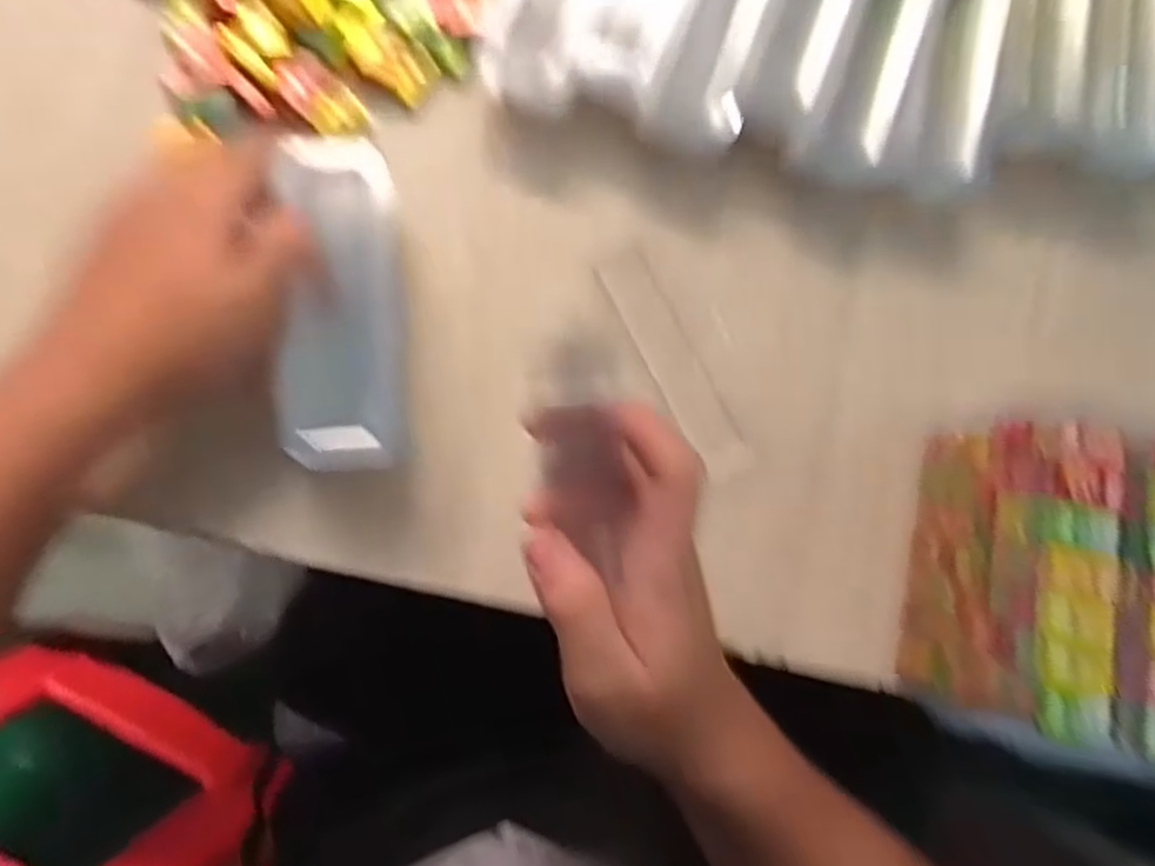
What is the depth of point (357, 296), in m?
0.340
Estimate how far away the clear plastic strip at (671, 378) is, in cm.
40.9
